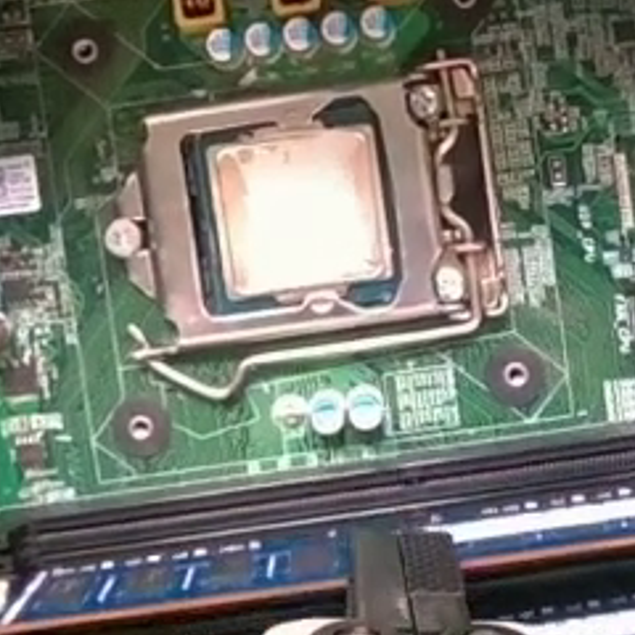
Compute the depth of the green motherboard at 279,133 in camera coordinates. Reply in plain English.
The green motherboard at 279,133 sits about 7.9 inches away.
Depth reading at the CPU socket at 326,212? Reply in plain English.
I'd say 8.0 inches.
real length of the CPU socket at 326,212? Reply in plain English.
Maybe 2.9 inches.
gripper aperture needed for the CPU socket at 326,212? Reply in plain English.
About 2.0 inches.
